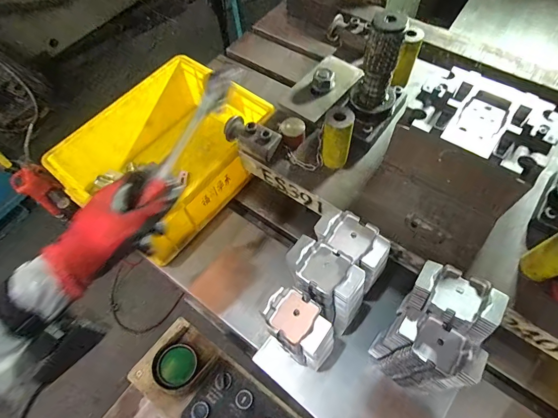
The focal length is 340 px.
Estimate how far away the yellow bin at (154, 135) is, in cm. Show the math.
Edges: (73, 201), (208, 68)
True span ~ 35.9 cm
Apparent span = sqrt((208 - 73)**2 + (201 - 68)**2) = 190 px
Distance from the camera = focal length * true span / apparent span = 340 * 35.9 / 190 = 64.2 cm
